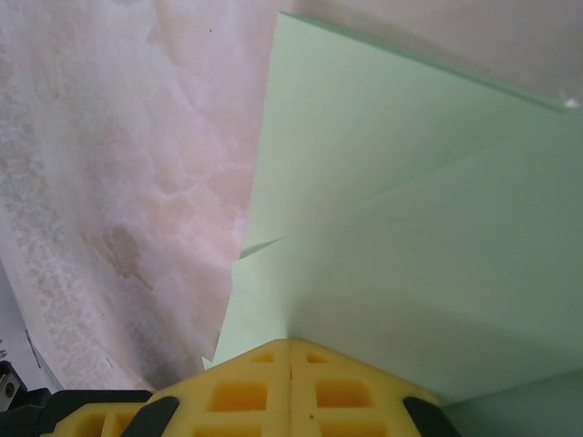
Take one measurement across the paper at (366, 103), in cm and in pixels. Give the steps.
True span ~ 3.0 cm
Opposite edges: (332, 26), (402, 184)
Span in the image = sqrt((402 - 332)**2 + (184 - 26)**2) = 173 px
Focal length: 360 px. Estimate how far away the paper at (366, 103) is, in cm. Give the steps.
Depth = focal length * true span / span in the image = 360 * 3.0 / 173 = 6.2 cm
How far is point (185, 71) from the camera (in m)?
0.09
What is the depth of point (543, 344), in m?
0.05
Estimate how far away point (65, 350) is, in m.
0.36
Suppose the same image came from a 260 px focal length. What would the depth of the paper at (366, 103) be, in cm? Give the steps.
Depth = focal length * true span / span in the image = 260 * 3.0 / 173 = 4.5 cm
